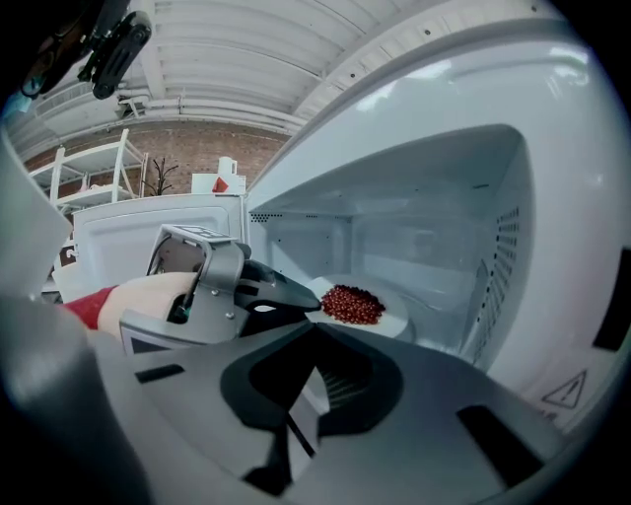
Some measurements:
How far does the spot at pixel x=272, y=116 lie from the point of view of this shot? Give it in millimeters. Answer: 1539 millimeters.
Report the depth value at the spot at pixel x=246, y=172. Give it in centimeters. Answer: 183.6 centimeters.
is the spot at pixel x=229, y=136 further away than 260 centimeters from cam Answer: No.
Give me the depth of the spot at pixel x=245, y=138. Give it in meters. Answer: 1.730 meters.
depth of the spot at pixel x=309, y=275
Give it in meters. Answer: 0.330 meters.
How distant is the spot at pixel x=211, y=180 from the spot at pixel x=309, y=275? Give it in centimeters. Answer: 144.4 centimeters.
